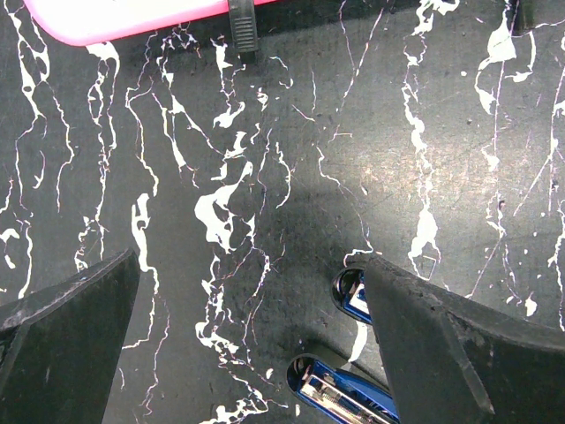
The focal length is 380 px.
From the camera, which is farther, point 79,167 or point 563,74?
point 79,167

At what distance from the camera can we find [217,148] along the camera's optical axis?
0.788ft

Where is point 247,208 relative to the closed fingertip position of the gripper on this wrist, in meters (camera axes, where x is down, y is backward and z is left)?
(-0.021, -0.090, 0.009)

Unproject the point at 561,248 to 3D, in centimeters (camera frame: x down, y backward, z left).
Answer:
(2.0, -21.5, -15.0)

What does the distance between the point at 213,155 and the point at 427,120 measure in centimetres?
12.8

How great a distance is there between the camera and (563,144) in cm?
21.3

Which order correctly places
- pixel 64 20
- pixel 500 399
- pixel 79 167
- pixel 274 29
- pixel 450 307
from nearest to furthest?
pixel 500 399
pixel 450 307
pixel 64 20
pixel 274 29
pixel 79 167

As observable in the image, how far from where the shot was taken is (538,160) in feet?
0.704

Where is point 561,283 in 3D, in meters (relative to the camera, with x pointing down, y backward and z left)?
(0.038, -0.215, -0.150)

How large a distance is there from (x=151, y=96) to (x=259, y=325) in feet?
0.538

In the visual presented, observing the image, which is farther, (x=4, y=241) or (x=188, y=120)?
(x=4, y=241)

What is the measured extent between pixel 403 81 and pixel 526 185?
0.088 meters

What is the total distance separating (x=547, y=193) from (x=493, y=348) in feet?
0.593

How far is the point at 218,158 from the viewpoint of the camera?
0.788ft

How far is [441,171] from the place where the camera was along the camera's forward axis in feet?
0.728

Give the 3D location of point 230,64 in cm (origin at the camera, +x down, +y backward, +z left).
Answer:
(-9.2, -23.7, 3.3)

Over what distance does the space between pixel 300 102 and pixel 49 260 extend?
206 millimetres

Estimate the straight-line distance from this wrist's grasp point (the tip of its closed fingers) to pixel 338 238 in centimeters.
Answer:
9.5

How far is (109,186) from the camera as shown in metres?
0.252

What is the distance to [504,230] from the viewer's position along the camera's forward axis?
218mm

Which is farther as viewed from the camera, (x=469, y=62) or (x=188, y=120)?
(x=188, y=120)

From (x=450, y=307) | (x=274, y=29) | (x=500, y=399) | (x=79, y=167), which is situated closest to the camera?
(x=500, y=399)

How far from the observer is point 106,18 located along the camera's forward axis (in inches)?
7.84

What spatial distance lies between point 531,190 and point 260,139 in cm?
15.3

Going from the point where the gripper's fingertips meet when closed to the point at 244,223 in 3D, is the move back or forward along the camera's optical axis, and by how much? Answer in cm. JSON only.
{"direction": "forward", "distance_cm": 9.1}

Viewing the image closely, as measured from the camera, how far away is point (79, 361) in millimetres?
98

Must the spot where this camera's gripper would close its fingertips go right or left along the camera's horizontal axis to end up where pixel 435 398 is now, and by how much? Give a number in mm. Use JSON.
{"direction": "right", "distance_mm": 50}
